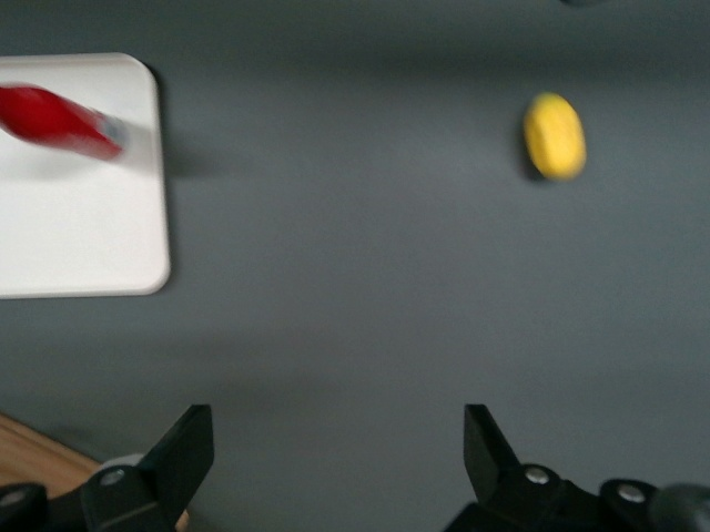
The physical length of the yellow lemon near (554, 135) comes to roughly 9 centimeters.
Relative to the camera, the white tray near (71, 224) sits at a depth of 49 centimeters.
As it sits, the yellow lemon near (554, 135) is 5 centimeters tall.
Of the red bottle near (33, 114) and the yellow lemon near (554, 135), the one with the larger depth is the yellow lemon.
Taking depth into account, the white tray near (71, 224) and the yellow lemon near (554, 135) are 54 centimeters apart.
